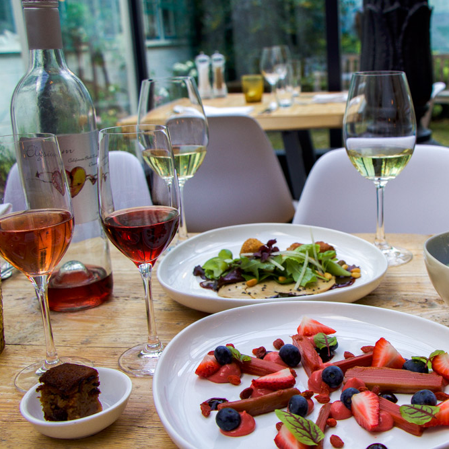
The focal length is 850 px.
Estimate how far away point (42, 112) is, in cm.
83.2
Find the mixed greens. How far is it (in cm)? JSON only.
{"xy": [272, 266], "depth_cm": 86.3}
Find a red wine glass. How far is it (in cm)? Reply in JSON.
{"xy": [141, 217], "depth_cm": 72.4}
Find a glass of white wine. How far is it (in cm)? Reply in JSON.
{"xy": [380, 137], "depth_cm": 96.6}
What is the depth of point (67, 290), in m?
0.85
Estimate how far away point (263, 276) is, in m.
0.86
